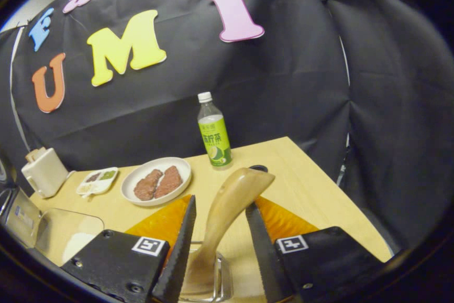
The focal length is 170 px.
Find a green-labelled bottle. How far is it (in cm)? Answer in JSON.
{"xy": [213, 131], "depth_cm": 36.7}
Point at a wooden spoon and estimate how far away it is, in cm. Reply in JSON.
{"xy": [224, 211], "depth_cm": 10.1}
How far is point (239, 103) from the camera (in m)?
0.585
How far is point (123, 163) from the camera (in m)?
0.636
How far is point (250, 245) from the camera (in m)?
0.188
